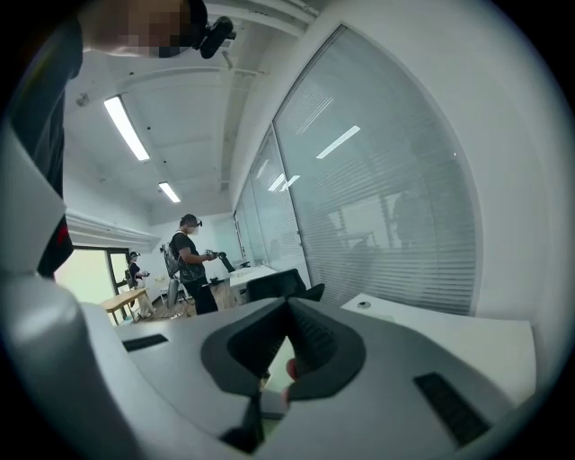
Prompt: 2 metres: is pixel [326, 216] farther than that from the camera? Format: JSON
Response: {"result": false}

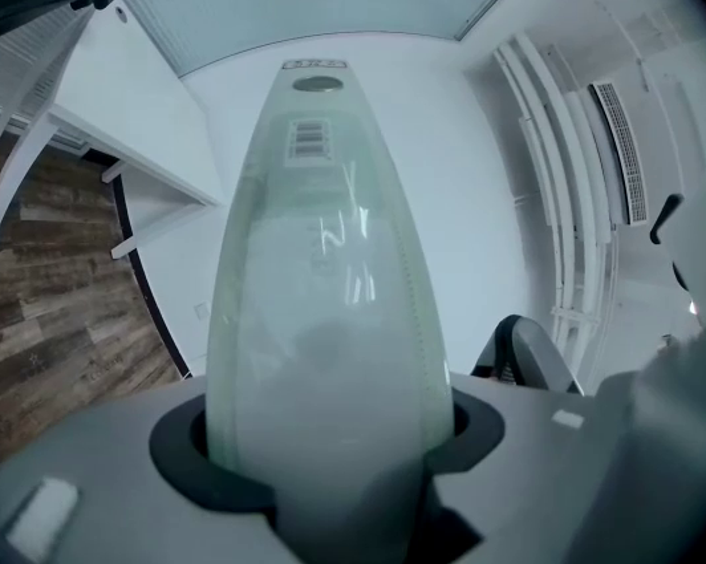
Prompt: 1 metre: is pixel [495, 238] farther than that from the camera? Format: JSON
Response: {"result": true}

